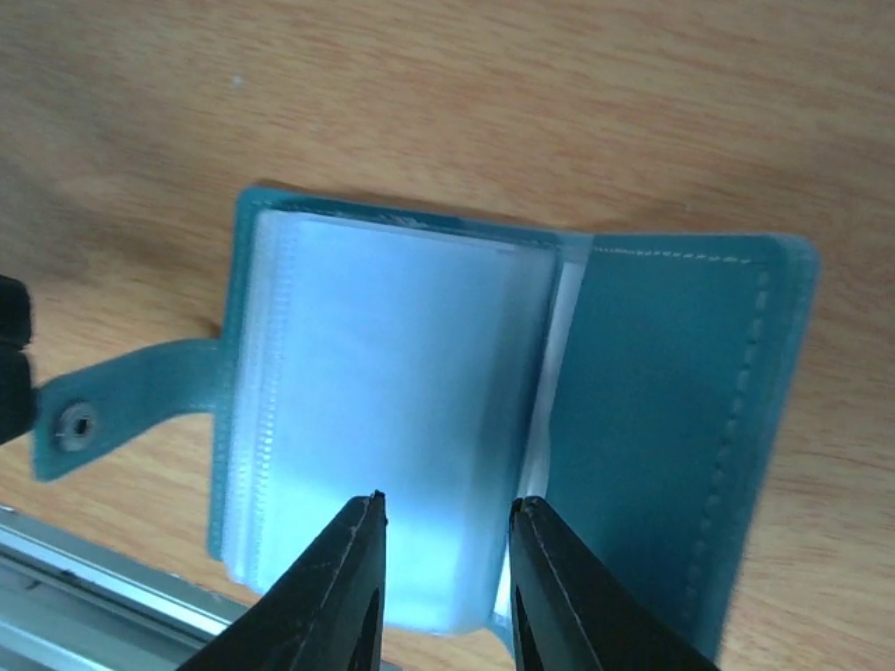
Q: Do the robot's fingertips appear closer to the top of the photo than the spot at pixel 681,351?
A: no
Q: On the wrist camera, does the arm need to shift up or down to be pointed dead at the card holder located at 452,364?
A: up
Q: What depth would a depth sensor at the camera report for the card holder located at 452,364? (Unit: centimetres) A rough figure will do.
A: 12
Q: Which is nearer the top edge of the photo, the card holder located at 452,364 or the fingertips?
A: the card holder located at 452,364
